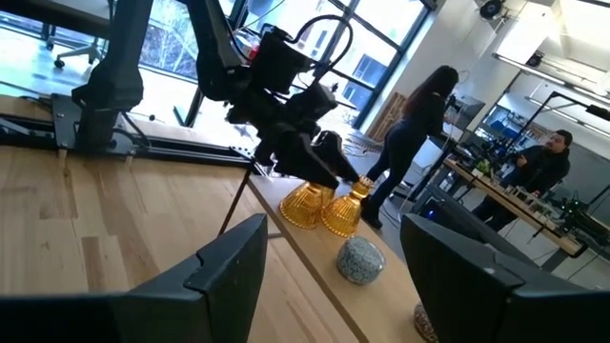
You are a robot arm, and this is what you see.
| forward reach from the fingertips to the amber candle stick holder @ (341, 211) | 35.4 cm. |
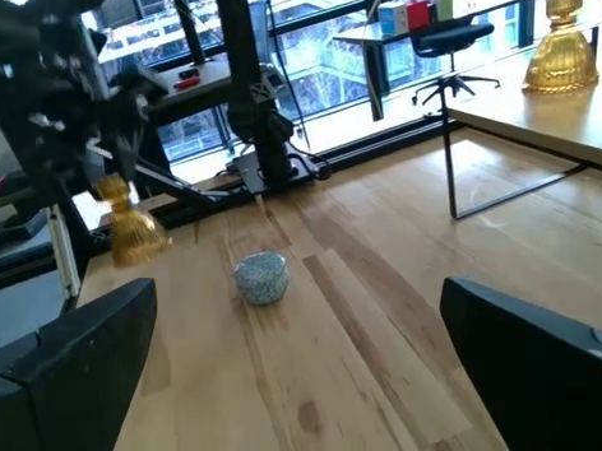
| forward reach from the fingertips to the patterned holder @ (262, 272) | 32.8 cm. |
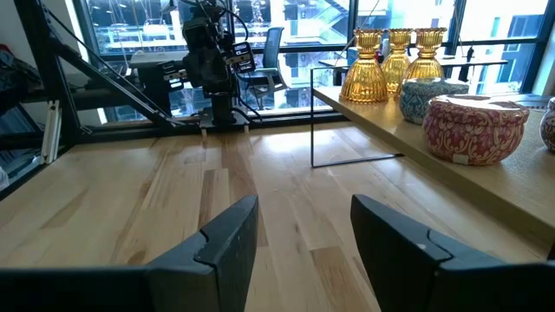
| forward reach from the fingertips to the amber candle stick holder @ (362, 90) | 29.0 cm. |
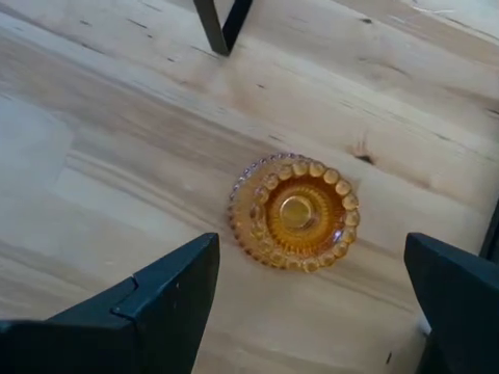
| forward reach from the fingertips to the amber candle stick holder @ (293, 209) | 9.1 cm. |
